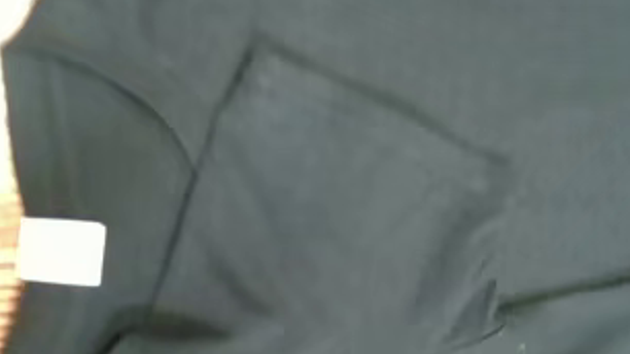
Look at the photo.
Tell me: right or left, which way does the white label at pixel [62, 243] have to move to be centred across the width of the photo?
a) left
b) right
Answer: b
Is the white label at pixel [62, 243] less wide than 2 centimetres?
a) Yes
b) No
Answer: b
Starting at the white label at pixel [62, 243] in the picture, would you move down or up to reach the black T-shirt at pixel [482, 120]?
a) up
b) down
Answer: a
